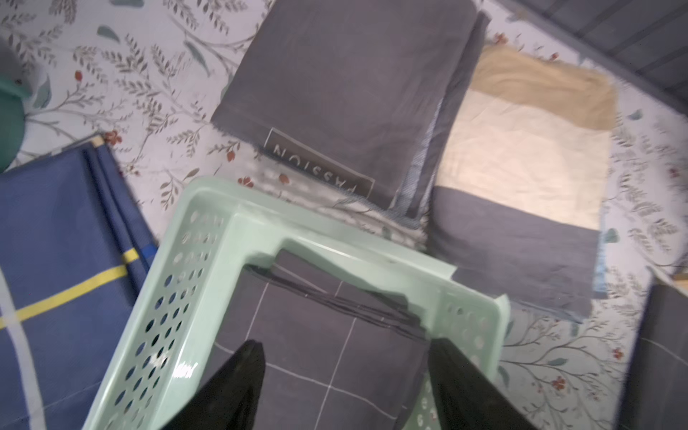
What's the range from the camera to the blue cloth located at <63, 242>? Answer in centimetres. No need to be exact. 20cm
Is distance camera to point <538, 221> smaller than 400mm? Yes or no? yes
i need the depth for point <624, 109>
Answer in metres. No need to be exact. 0.33m
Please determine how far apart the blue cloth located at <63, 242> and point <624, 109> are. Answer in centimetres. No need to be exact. 65cm
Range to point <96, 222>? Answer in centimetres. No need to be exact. 21cm
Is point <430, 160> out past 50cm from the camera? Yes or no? no
